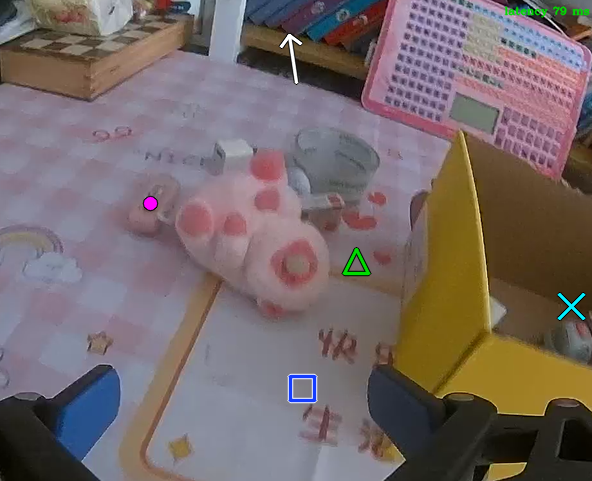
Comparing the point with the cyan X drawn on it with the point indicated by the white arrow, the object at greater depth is the point indicated by the white arrow.
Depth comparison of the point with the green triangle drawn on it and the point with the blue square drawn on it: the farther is the point with the green triangle drawn on it.
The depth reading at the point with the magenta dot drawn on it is 35.5 cm.
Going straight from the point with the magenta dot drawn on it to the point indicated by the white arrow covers 48.0 cm.
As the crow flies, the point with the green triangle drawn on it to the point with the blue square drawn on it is 13.8 cm.
